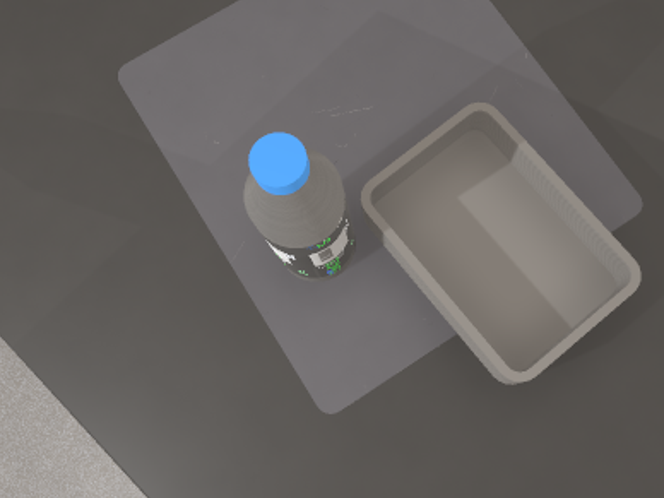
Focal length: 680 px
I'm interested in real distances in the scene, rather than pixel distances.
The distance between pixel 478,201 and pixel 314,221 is 7.0 in.
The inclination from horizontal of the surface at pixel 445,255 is 0°.
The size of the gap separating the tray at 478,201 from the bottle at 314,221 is 0.4 in.
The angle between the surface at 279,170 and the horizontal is 0°.
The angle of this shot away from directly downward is 15°.
